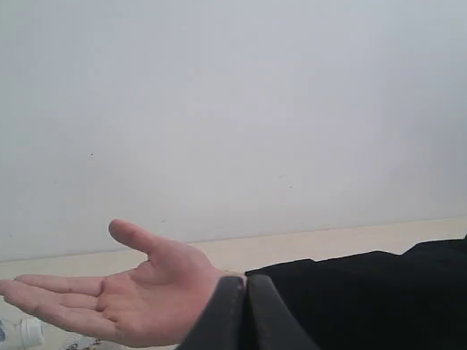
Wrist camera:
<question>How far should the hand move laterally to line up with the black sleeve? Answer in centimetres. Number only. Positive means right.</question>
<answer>12.3</answer>
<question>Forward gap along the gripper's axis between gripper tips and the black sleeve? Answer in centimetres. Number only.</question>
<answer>12.8</answer>
